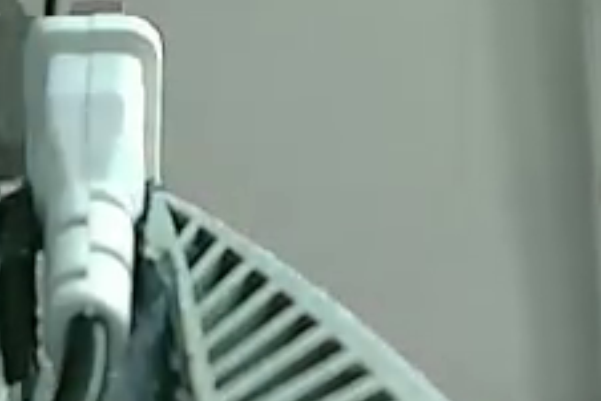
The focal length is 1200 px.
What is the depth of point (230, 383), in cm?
10.0
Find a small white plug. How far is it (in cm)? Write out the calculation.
Pixel: (94, 70)
Opposite edges: (30, 183), (152, 183)
Size in pixels = 152 − 30 = 122 px
Real size ≈ 1.3 cm
Distance = focal length × real size ÷ size in pixels = 1200 × 1.3 ÷ 122 = 12.8 cm
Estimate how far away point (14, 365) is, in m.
0.114
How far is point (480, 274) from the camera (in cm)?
63.0
